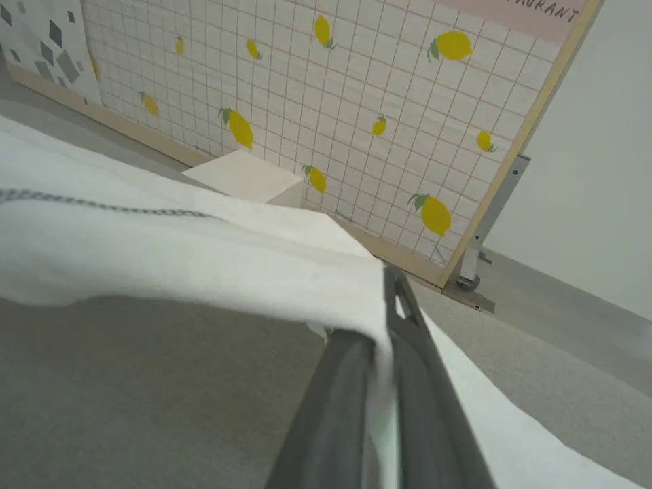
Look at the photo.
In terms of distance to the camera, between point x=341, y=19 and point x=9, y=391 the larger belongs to point x=341, y=19.
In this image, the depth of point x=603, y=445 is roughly 249 mm.
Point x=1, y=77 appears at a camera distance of 1408 mm.
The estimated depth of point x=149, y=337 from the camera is 254 mm.
